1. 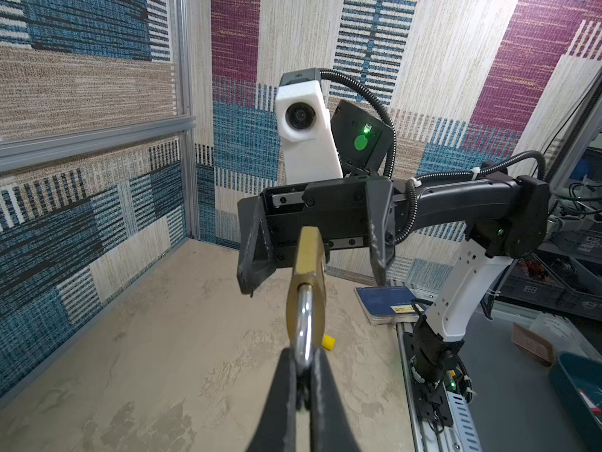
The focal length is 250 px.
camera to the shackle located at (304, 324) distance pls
9.0 cm

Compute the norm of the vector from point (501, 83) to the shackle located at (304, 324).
75.3 cm

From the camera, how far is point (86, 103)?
49.6 cm

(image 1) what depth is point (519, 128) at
60.1 cm

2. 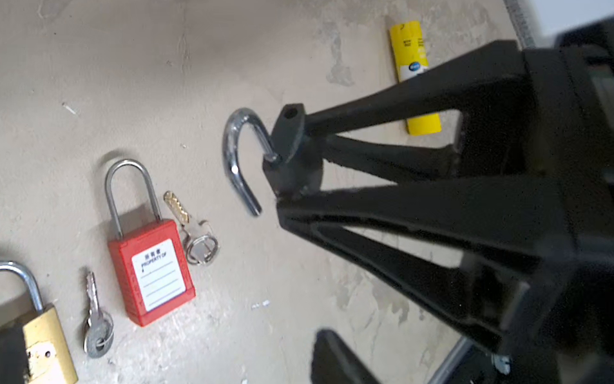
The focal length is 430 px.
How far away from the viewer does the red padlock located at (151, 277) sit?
24.5 cm

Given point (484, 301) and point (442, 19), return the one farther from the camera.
point (442, 19)

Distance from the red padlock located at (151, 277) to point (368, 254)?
13.1 cm

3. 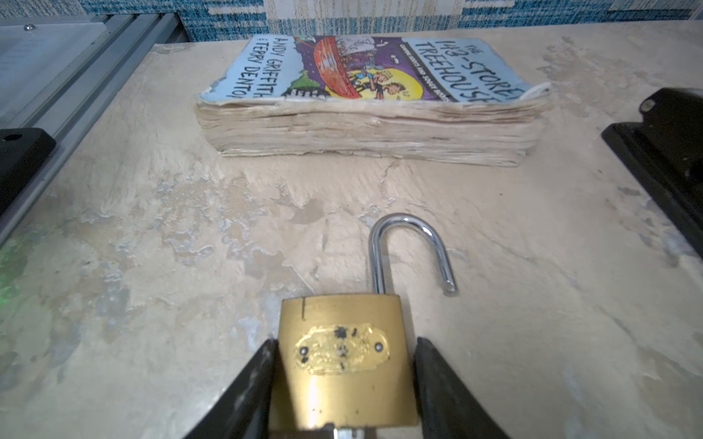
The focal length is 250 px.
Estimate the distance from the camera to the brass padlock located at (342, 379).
8.3 cm

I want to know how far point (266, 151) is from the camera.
16.0 cm

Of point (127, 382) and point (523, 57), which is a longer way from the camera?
point (523, 57)

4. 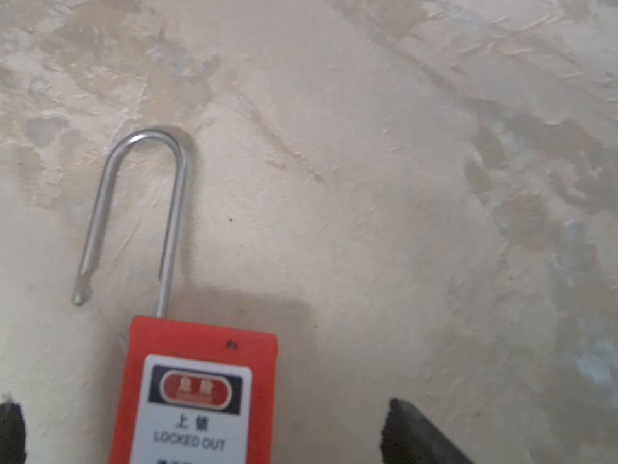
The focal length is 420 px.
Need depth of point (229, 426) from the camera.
10.5 cm

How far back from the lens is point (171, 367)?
10.5 cm

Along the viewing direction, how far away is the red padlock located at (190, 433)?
10.2 cm

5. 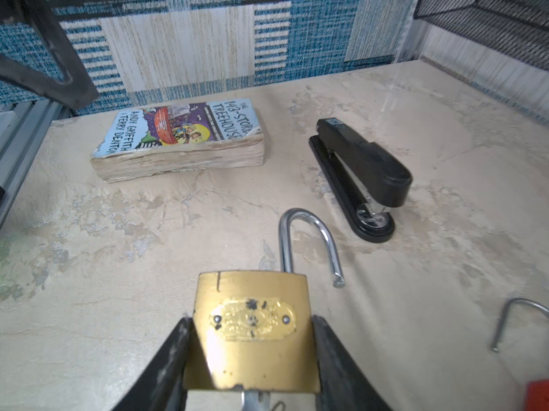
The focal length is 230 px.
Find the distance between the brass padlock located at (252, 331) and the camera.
8.3 cm

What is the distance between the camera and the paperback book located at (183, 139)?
27.1 cm

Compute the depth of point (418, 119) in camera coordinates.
36.9 cm

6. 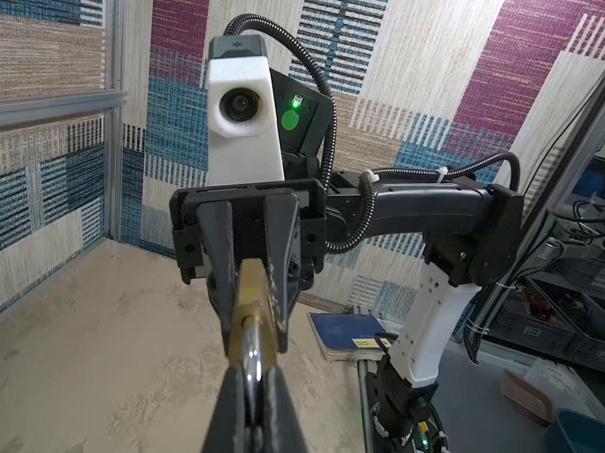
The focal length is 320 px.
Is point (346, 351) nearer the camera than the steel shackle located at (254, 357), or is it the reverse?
the steel shackle located at (254, 357)

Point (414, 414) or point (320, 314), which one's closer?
point (414, 414)

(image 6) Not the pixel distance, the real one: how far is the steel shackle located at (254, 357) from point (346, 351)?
69.9 cm

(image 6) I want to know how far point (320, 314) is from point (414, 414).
32.0 cm

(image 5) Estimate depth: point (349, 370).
6.5 cm

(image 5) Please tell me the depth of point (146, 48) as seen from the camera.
38.0 cm

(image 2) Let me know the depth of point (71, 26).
22.8 cm

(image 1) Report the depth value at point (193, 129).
78.6 cm

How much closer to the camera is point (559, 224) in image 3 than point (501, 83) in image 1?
43.5 cm

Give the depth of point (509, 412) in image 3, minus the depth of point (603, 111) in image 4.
-8.8 cm

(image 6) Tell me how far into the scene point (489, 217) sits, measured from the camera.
40.8 cm

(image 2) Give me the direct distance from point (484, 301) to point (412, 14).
37.1 cm

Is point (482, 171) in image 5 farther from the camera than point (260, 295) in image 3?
yep

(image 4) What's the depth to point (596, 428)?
14.7 cm

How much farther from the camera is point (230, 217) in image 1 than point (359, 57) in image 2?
49.3 cm

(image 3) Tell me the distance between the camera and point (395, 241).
12.9 cm

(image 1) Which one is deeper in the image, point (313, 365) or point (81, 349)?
point (81, 349)

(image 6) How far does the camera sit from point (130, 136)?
78.0 cm

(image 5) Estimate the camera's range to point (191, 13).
37.2 cm

